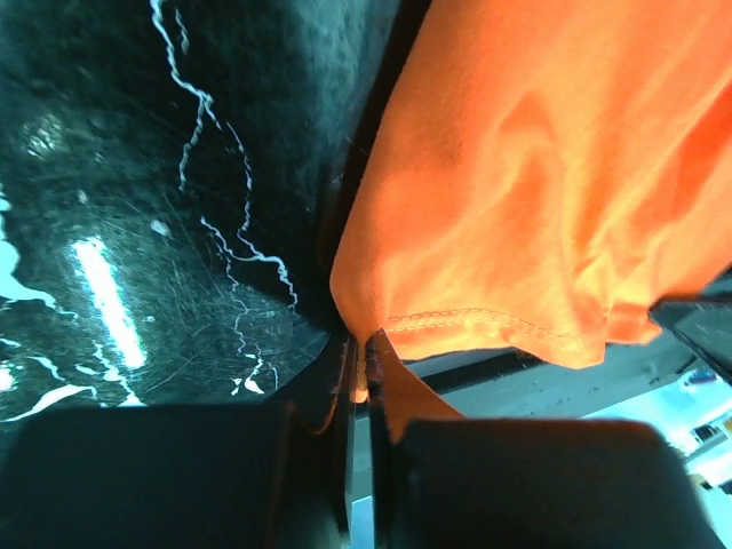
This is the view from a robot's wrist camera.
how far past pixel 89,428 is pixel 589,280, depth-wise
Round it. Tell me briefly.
In this image, pixel 589,280 is behind pixel 89,428 by roughly 15 cm.
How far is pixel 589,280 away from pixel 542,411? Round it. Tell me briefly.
The straight-line distance between pixel 589,280 and pixel 542,411 is 15 cm.
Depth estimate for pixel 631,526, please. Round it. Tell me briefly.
The estimated depth of pixel 631,526 from the camera is 3 cm.
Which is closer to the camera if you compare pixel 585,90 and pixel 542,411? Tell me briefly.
Looking at pixel 585,90 and pixel 542,411, what sits nearer the lens is pixel 585,90.
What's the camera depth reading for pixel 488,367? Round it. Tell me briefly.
The distance from the camera to pixel 488,367 is 23 cm.
